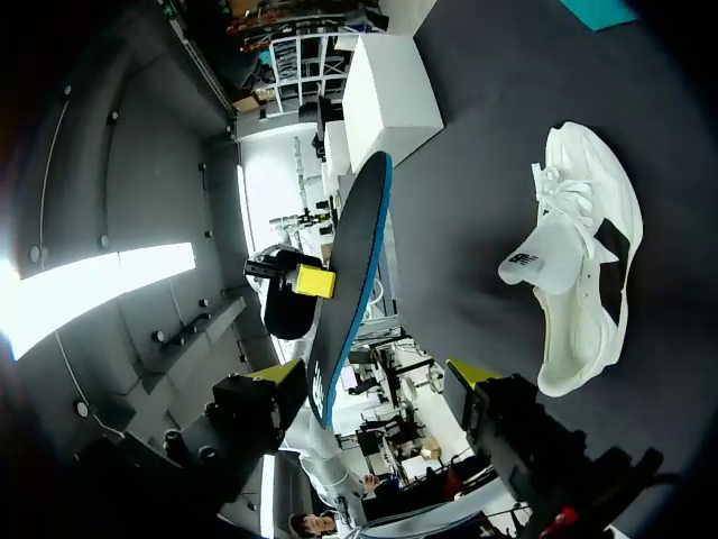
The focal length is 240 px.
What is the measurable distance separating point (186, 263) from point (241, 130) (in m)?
3.555

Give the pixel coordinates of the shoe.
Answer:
[583, 271]

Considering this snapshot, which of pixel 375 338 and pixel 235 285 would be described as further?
pixel 235 285

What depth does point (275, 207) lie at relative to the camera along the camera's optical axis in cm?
430.3

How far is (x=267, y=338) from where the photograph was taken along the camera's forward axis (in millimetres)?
4688

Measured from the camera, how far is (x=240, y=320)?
446.8 centimetres

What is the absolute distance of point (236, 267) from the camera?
4260 millimetres

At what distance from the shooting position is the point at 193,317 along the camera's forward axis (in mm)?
2903

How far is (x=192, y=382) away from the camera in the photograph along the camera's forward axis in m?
2.405

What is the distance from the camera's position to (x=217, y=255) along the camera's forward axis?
4.098 meters

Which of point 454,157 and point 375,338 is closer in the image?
point 454,157

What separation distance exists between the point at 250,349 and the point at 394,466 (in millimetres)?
3916

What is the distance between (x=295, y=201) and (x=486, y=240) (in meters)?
4.572

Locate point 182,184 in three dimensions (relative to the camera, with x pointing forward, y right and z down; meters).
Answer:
(2.820, -3.352, -1.587)

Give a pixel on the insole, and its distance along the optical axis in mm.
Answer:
(350, 282), 156 mm

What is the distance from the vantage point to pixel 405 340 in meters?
2.322

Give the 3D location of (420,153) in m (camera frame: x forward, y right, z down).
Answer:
(0.560, 0.118, -0.327)

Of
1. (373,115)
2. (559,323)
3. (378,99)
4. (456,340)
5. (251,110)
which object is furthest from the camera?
(251,110)

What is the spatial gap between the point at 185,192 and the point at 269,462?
4705 mm
